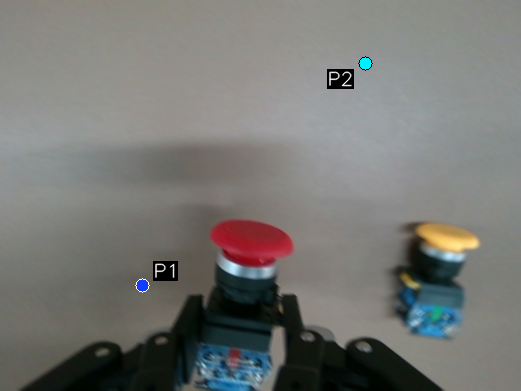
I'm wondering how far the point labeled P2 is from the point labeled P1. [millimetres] 239 mm.
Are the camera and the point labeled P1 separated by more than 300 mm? No.
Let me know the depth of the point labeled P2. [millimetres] 222 mm.
